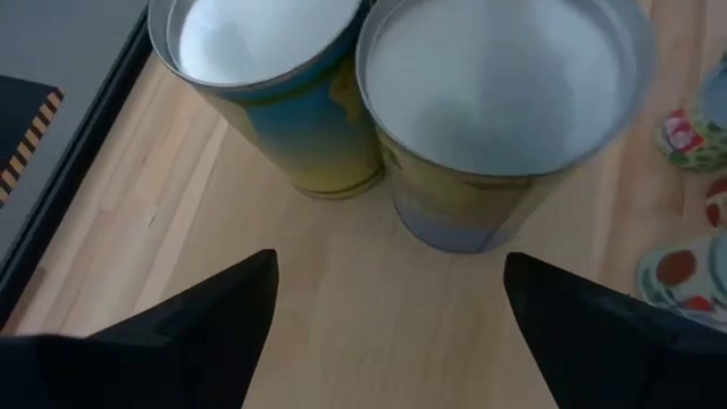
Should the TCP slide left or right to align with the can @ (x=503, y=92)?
right
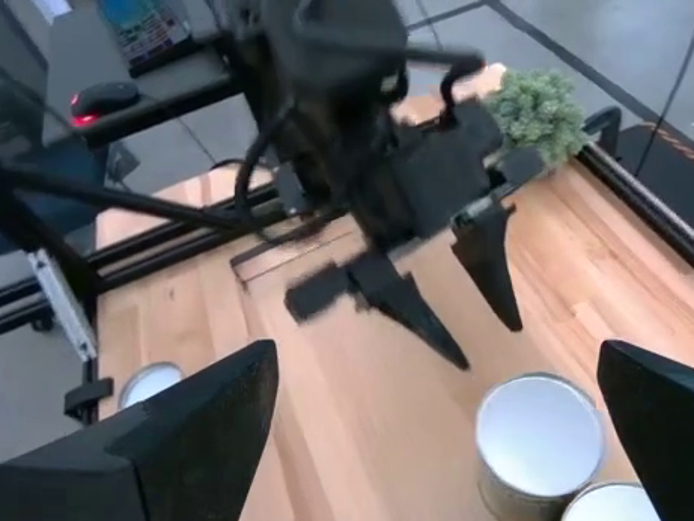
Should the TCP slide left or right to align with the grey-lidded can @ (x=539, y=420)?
right
